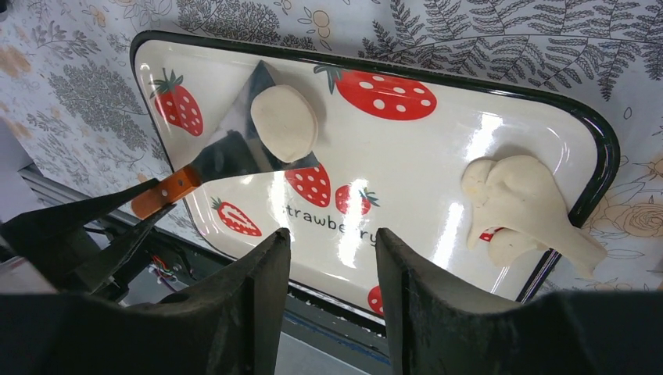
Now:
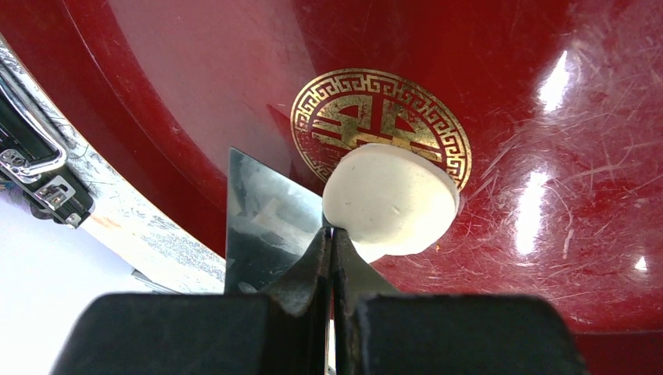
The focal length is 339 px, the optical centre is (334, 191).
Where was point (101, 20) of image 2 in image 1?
out of view
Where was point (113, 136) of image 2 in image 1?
out of view
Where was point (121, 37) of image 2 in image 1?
out of view
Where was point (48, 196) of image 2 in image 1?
out of view
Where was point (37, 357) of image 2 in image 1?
out of view
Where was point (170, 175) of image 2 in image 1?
out of view
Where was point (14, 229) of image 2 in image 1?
out of view
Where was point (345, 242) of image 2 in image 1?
on the gripper
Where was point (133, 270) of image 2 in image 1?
[22, 168]
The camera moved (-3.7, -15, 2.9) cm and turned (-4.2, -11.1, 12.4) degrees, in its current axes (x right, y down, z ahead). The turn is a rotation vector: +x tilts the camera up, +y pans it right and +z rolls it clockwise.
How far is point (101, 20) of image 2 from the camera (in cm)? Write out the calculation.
Match in image 1: out of view, so can't triangulate
Estimated depth ≈ 13.4 cm
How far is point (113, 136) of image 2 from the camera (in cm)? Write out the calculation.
Match in image 1: out of view, so can't triangulate
Estimated depth ≈ 17.9 cm
